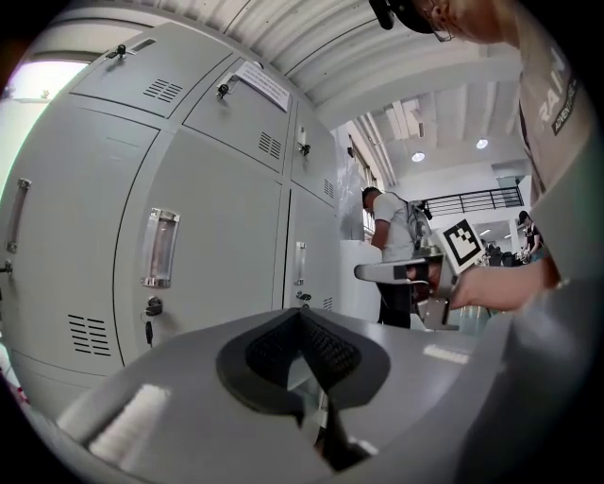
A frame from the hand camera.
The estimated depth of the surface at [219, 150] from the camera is 23 cm.
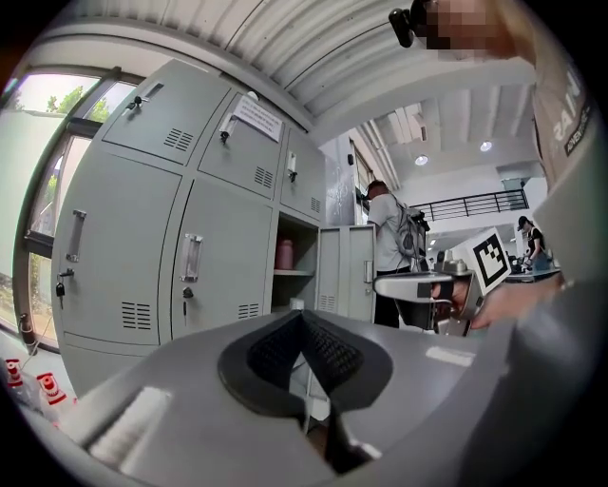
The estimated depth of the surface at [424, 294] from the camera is 14 cm.
